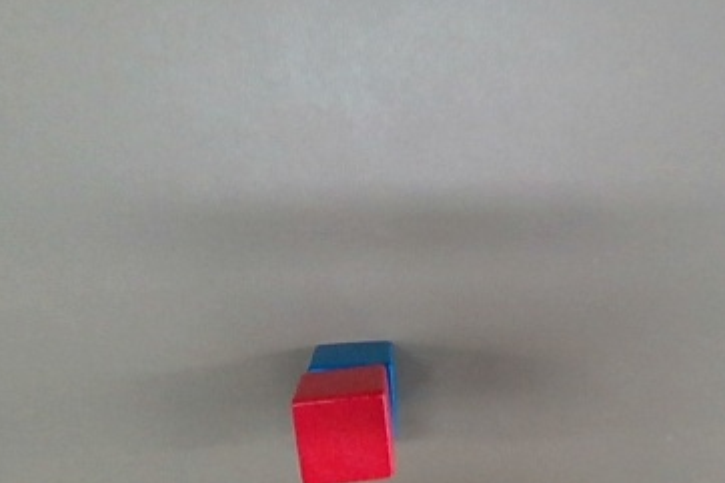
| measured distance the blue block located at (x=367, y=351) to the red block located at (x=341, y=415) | 80 millimetres |
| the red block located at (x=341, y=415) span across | 50 millimetres |
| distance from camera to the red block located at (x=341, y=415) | 400 millimetres |
